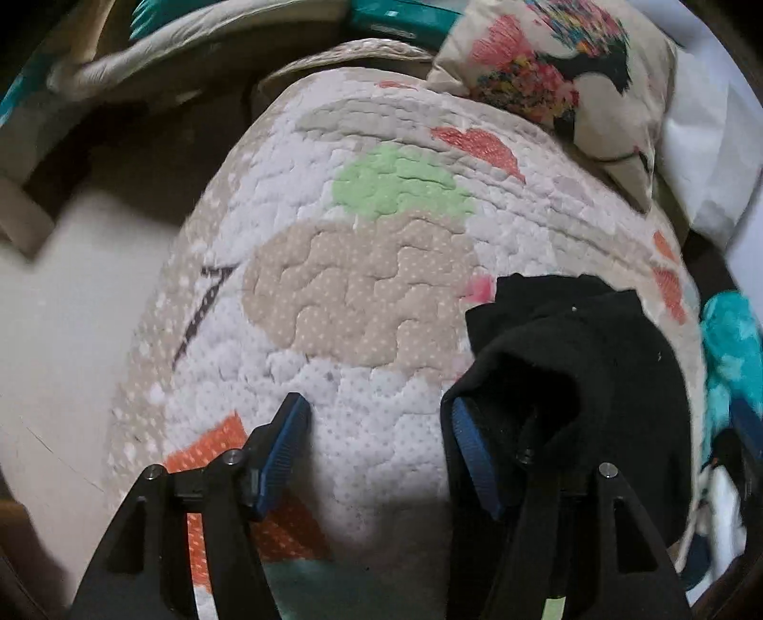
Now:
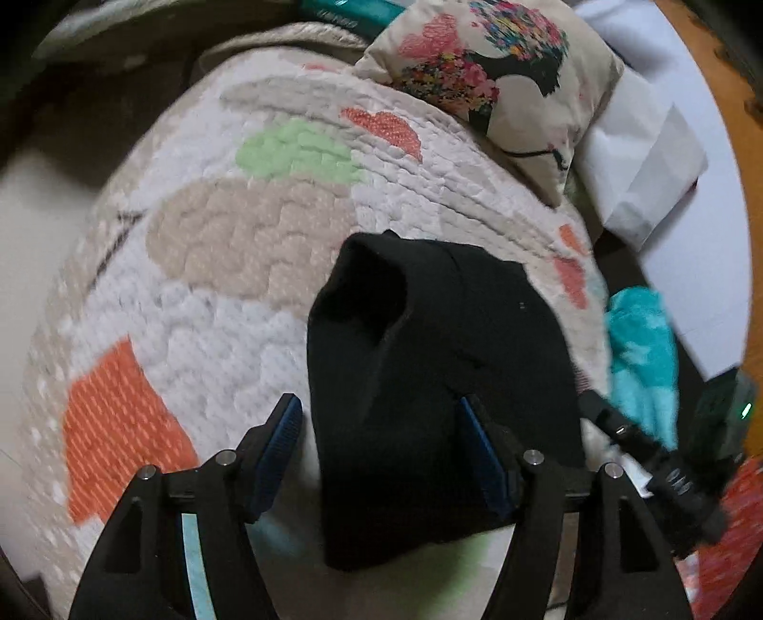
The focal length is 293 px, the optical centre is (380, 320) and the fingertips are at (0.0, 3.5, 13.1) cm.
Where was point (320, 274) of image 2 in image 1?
[451, 330]
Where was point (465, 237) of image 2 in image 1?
[578, 264]
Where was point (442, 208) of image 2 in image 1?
[552, 234]
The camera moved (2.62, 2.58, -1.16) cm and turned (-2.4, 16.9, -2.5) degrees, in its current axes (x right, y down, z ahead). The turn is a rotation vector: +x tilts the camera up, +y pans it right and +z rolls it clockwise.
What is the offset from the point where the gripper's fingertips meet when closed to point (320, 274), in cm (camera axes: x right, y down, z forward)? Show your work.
Match in image 1: (451, 330)
Lens distortion: small
With the camera's turn undone = (451, 330) rotated by (2.4, -16.9, 2.5) degrees = (363, 319)
Disparity in y = 319 − 274 = 45 px
Pixels from centre = 319 − 320 = -1 px
Depth = (focal length × move down − pixels from centre × move ahead) / disparity = (293 × 2.58 − (-1) × (-1.16)) / 45 = (755.94 − 1.16) / 45 = 754.78 / 45 = 16.8 cm
Right of the camera = (x − centre x) × depth / focal length = (320 − 380) × 16.8 / 293 = -3.4 cm
Down from the camera = (y − centre y) × depth / focal length = (274 − 320) × 16.8 / 293 = -2.6 cm
From the fingertips = (right, down, depth) − fingertips = (-3.4, -2.6, 16.8) − (0.0, 3.5, 13.1) = (-3.4, -6.1, 3.7) cm
Between the fingers? no
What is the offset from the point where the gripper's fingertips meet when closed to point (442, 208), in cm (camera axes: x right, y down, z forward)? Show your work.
Match in image 1: (552, 234)
Lens distortion: too large to triangulate
Depth by eye ≈ 25.8 cm
Right of the camera ≈ 5.9 cm
Down from the camera ≈ -10.6 cm
From the fingertips = (right, down, depth) − fingertips = (5.9, -10.6, 25.8) − (0.0, 3.5, 13.1) = (5.9, -14.1, 12.7) cm
Between the fingers? no
